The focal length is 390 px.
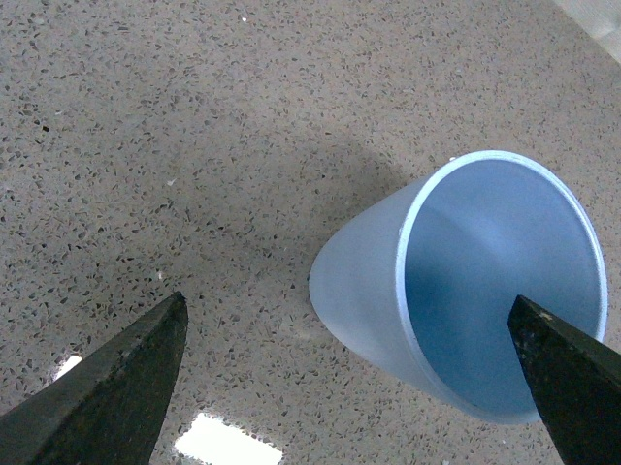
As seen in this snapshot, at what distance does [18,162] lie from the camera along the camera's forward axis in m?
0.161

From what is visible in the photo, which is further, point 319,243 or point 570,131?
point 570,131

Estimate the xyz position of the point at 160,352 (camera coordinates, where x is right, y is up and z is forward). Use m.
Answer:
(-0.033, -0.025, 0.085)

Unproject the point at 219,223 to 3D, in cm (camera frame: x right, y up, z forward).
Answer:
(-4.4, 0.7, 18.7)

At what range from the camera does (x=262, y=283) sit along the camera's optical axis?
0.190 m

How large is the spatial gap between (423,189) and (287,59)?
0.482ft

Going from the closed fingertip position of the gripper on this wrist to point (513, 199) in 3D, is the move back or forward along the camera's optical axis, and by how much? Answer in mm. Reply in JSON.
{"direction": "forward", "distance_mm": 32}

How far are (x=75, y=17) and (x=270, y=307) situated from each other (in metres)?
0.164

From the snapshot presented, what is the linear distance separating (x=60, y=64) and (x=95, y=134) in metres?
0.035

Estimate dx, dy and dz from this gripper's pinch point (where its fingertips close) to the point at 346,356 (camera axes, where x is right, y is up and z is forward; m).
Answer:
(0.010, -0.040, 0.100)

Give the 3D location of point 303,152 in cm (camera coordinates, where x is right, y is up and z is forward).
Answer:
(-0.4, 4.6, 20.8)

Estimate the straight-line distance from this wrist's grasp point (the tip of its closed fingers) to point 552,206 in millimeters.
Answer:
82

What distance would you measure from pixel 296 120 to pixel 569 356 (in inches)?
6.64

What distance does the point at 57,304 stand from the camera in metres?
0.159

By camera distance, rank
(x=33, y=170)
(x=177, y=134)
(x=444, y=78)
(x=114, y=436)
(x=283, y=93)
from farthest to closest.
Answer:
(x=444, y=78) → (x=283, y=93) → (x=177, y=134) → (x=33, y=170) → (x=114, y=436)

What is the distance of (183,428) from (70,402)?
0.399ft

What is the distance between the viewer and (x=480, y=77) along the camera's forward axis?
0.266m

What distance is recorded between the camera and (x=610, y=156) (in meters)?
0.306

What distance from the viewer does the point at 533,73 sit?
288 millimetres

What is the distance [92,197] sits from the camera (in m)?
0.169

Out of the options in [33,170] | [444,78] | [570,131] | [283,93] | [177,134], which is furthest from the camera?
[570,131]

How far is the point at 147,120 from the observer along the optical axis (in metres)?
0.182

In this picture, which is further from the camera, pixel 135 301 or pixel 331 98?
pixel 331 98

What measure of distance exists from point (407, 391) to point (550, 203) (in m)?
0.131

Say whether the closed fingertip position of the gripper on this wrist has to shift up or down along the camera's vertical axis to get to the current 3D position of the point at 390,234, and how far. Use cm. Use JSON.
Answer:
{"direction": "up", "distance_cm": 2.2}

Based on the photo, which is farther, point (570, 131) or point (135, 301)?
point (570, 131)

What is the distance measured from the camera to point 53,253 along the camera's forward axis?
6.33 inches
